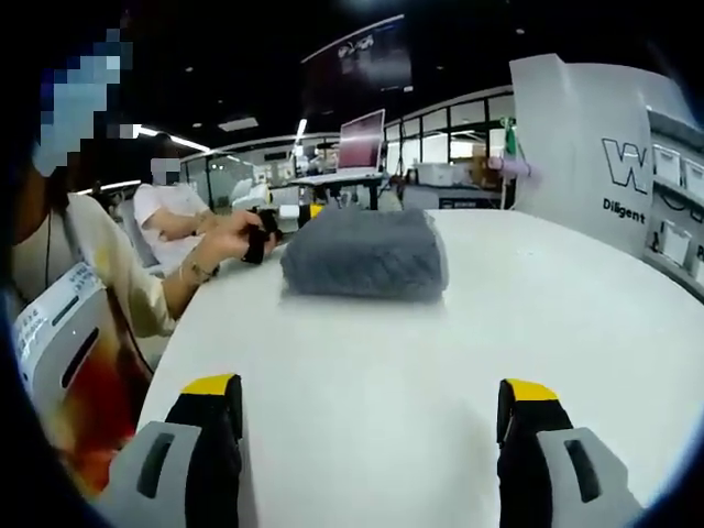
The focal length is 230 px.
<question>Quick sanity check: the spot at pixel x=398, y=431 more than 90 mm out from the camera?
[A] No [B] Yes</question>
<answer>B</answer>
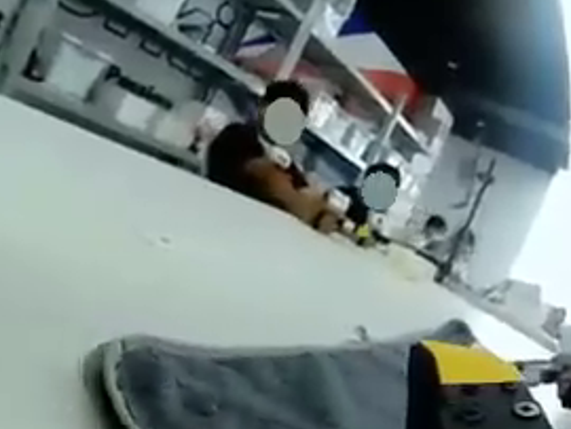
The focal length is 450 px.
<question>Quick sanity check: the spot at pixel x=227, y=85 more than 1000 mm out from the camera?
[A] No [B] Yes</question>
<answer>B</answer>
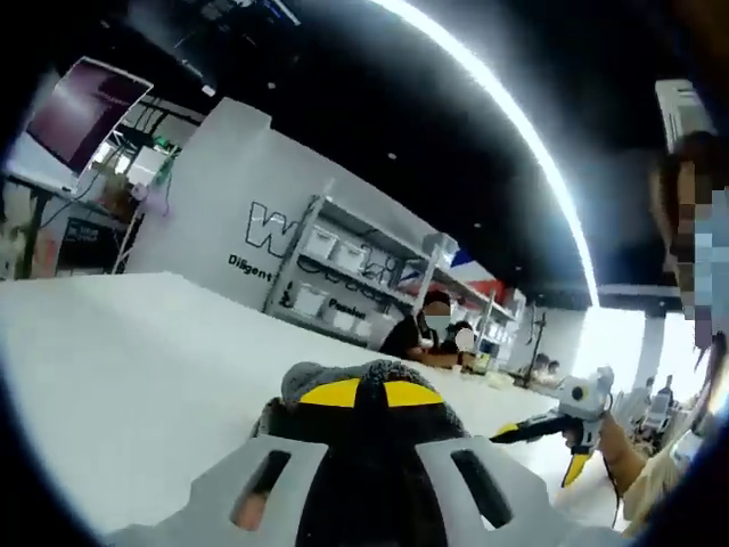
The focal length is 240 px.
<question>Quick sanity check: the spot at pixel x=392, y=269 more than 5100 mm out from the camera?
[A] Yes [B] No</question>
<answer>B</answer>
